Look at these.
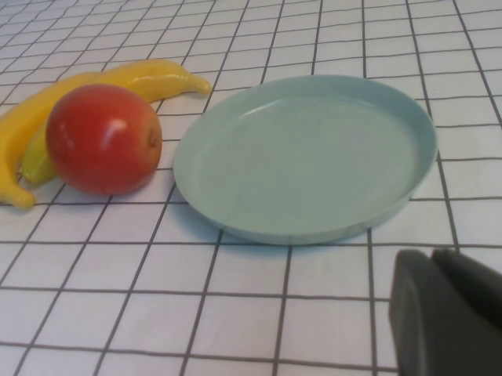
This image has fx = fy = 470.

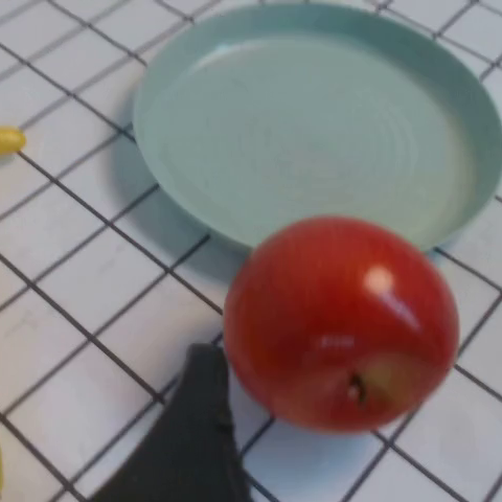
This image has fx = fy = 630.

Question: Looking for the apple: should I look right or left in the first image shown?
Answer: left

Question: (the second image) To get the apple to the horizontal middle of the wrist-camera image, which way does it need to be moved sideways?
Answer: left

